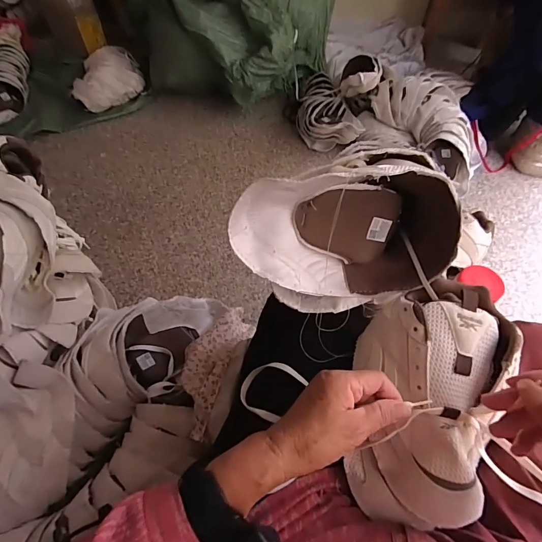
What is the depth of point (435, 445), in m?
0.304
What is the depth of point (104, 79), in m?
1.312
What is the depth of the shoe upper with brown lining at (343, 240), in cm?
38.7
